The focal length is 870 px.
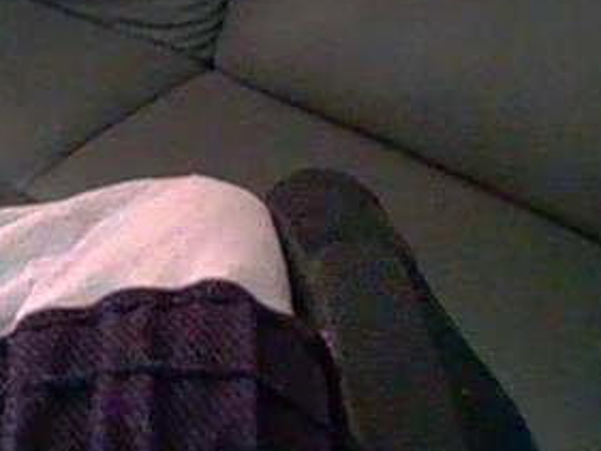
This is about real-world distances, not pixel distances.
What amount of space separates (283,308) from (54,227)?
0.030 m

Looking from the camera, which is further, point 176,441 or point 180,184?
point 180,184

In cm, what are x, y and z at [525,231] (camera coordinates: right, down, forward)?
(18.4, 0.4, 74.5)

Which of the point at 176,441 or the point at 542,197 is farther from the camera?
the point at 542,197

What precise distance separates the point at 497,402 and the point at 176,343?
0.96 inches

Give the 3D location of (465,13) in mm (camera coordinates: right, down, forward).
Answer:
(144, -188, 770)

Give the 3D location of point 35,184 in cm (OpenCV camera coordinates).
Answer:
(-21.4, -3.2, 66.7)

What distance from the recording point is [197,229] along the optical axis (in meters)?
0.082

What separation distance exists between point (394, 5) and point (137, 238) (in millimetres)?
743

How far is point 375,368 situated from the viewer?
0.067 metres

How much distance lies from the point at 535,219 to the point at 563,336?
0.449ft

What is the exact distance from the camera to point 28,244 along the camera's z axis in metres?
0.089

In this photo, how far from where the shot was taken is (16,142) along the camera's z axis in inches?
27.33

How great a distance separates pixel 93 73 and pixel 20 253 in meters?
0.737

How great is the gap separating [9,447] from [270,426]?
19mm

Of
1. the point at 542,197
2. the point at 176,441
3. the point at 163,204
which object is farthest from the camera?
the point at 542,197

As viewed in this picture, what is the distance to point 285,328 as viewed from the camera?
0.069 metres

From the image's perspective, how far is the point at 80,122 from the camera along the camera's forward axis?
2.410 ft

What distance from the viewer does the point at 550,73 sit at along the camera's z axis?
0.748m

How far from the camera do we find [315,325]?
72mm

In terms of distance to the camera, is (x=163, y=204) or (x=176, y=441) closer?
(x=176, y=441)

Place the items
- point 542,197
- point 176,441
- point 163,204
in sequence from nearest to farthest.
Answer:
1. point 176,441
2. point 163,204
3. point 542,197

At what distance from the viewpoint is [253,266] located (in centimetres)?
7.9
